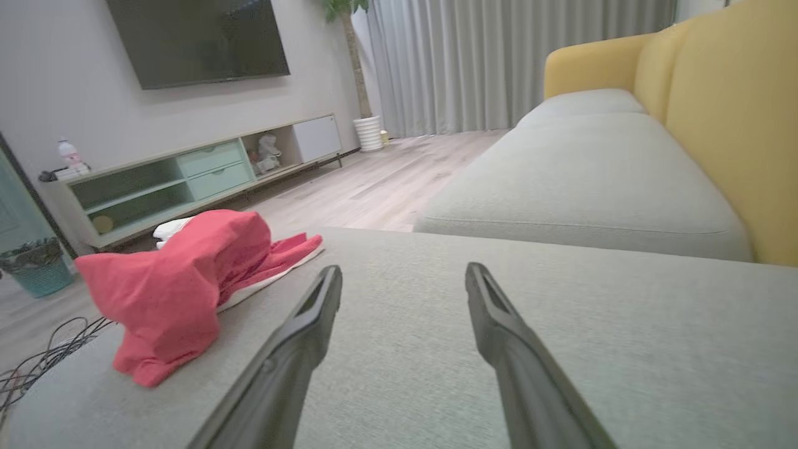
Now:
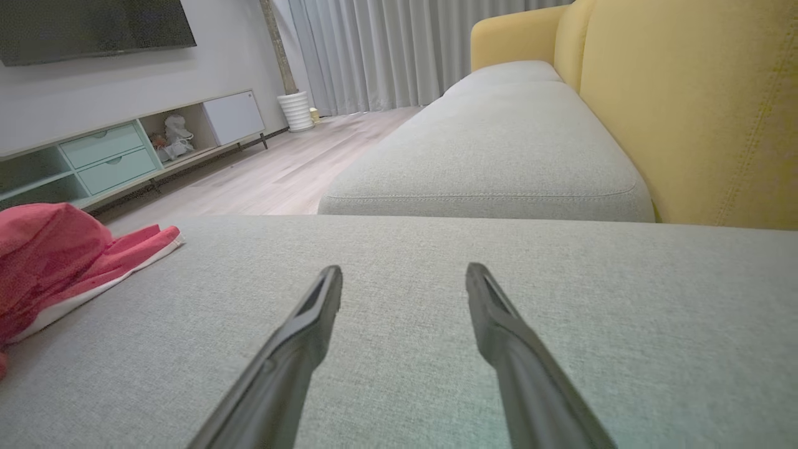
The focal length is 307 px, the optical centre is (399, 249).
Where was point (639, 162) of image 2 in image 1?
[735, 202]
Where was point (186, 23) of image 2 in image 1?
[283, 55]
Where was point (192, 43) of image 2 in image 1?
[286, 72]
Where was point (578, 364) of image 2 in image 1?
[696, 366]
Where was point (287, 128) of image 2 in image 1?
[358, 149]
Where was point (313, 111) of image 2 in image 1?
[383, 133]
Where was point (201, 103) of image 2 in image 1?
[291, 125]
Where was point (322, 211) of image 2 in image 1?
[418, 229]
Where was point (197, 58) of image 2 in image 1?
[290, 85]
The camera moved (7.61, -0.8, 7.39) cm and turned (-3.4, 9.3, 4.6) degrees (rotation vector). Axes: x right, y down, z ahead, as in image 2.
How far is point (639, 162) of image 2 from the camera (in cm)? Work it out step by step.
Same point in image 1: (735, 202)
Lens distortion: too large to triangulate
Depth ≈ 52.9 cm
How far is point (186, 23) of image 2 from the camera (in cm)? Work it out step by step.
Same point in image 1: (283, 55)
Lens distortion: too large to triangulate
Depth ≈ 225.8 cm
